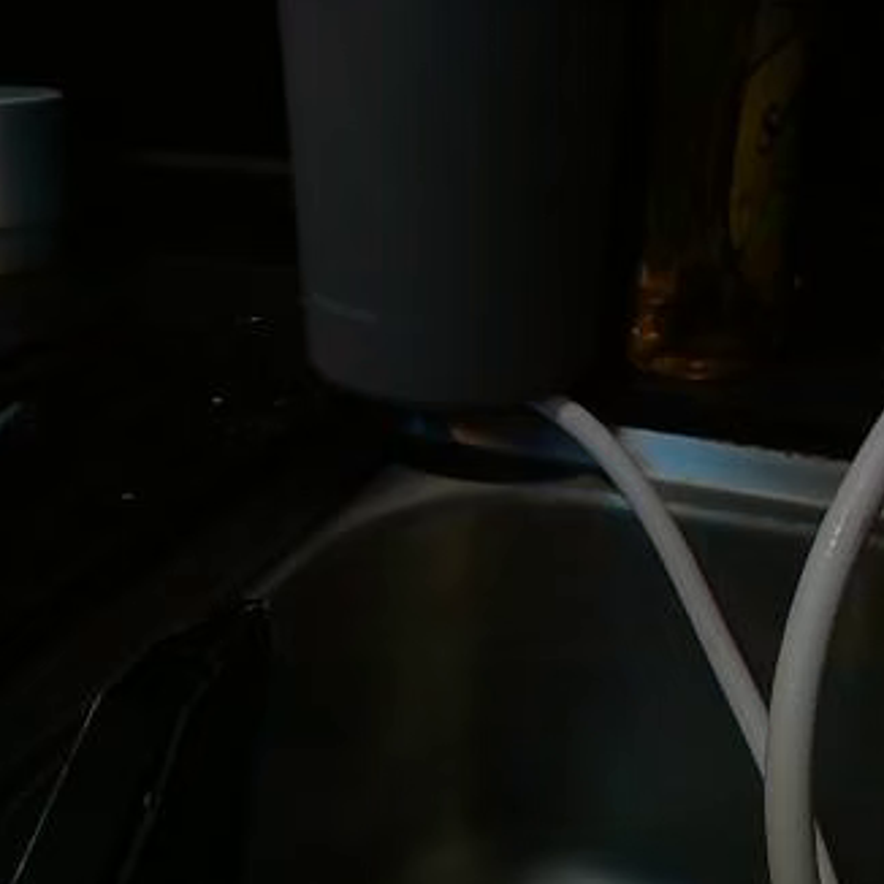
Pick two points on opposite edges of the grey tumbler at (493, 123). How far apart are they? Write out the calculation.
Physical size ≈ 11.4 cm
Endpoints: (288, 123), (622, 123)
Size in the image = 622 - 288 = 334 px
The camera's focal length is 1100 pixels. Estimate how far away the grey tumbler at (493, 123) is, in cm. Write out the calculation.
Distance from the camera = focal length × physical size / size in the image = 1100 × 11.4 / 334 = 37.5 cm
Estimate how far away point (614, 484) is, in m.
0.40
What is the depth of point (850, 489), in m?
0.26
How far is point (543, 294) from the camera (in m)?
0.38
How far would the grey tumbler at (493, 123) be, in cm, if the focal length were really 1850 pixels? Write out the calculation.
Distance from the camera = focal length × physical size / size in the image = 1850 × 11.4 / 334 = 63.1 cm
